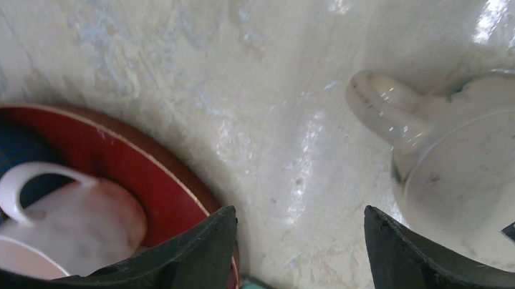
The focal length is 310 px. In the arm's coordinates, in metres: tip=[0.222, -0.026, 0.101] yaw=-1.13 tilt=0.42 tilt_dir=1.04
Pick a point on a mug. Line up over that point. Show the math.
Mug: at (76, 232)
Where the gripper would land: (330, 154)
Error right in the picture ~ -0.178 m
Error up in the picture ~ -0.051 m
Picture right, in the arm's axes = (cos(yaw), sin(yaw)) = (cos(-1.13), sin(-1.13)) = (0.427, -0.904)
Picture up, in the arm's axes = (-sin(yaw), cos(yaw)) = (0.904, 0.427)
Move = error right * picture right + error up * picture up = -0.178 * (0.427, -0.904) + (-0.051) * (0.904, 0.427) = (-0.122, 0.139) m
New position = tip + move = (0.222, -0.026) + (-0.122, 0.139) = (0.100, 0.113) m
Length of the move = sqrt((-0.122)**2 + 0.139**2) = 0.185 m
Lined up already (within 0.02 m)? 0.185 >= 0.02, so no
